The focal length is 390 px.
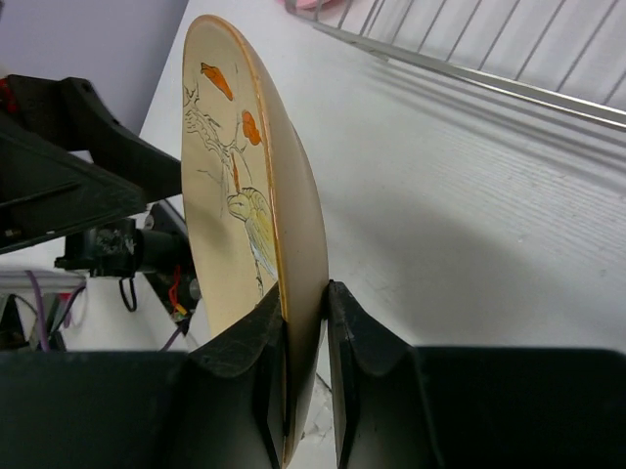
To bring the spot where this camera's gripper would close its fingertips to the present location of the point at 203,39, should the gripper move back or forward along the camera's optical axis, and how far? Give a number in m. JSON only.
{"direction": "forward", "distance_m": 0.019}

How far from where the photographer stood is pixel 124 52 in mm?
656

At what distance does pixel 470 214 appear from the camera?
0.31 m

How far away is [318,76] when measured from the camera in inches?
17.13

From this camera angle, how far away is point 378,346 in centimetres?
8.1

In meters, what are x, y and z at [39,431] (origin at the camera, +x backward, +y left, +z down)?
(-0.030, 0.021, 0.016)

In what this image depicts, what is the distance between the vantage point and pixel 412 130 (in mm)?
351

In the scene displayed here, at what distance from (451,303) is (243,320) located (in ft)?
0.83

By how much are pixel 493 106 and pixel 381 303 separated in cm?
19.1

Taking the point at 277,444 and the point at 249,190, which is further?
the point at 249,190

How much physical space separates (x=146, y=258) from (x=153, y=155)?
29.1cm

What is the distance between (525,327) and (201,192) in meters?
0.24

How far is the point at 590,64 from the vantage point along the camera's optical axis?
0.27 metres

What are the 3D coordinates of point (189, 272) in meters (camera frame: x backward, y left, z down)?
(-0.556, 0.174, 0.057)

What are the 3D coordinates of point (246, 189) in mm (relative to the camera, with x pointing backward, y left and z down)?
(-188, 31, -21)

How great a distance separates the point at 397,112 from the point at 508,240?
156 millimetres

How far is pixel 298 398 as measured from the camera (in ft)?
0.37

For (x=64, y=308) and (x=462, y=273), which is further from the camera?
(x=64, y=308)

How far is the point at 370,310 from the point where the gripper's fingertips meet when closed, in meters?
0.23

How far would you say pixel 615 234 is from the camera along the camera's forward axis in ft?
0.81

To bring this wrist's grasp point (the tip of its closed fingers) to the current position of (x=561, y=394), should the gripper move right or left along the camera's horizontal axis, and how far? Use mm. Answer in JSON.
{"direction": "right", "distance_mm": 20}

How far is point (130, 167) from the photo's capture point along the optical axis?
270 millimetres

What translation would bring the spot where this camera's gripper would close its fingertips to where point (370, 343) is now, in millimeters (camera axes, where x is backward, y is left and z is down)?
(66, -13, 3)

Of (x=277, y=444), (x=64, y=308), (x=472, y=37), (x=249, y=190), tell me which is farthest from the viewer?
(x=64, y=308)

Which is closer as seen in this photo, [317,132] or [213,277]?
[213,277]

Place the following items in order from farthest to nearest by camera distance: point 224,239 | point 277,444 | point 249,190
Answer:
1. point 224,239
2. point 249,190
3. point 277,444

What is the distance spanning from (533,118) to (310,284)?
259mm
